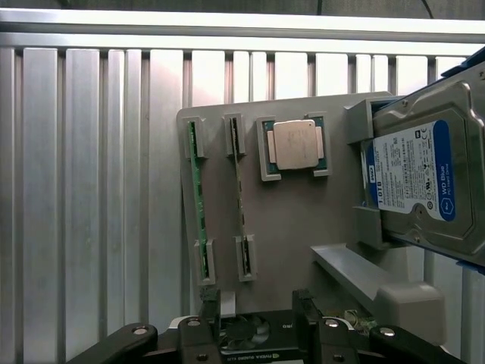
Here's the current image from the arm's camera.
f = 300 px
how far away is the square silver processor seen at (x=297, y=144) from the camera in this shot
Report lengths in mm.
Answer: The square silver processor seen at (x=297, y=144) appears at a camera distance of 268 mm.
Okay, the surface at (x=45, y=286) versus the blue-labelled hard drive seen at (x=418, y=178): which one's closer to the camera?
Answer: Of the surface at (x=45, y=286) and the blue-labelled hard drive seen at (x=418, y=178), the one in front from the camera's view is the blue-labelled hard drive seen at (x=418, y=178).
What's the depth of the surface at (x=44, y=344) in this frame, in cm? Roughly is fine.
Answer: Seen from the camera, the surface at (x=44, y=344) lies at a depth of 28 cm.
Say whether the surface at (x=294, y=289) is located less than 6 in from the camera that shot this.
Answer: no
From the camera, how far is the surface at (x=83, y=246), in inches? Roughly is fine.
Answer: From the lens, the surface at (x=83, y=246) is about 11 in away.
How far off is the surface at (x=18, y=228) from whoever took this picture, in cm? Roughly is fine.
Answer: Along the camera's viewing axis, the surface at (x=18, y=228) is 28 cm out.
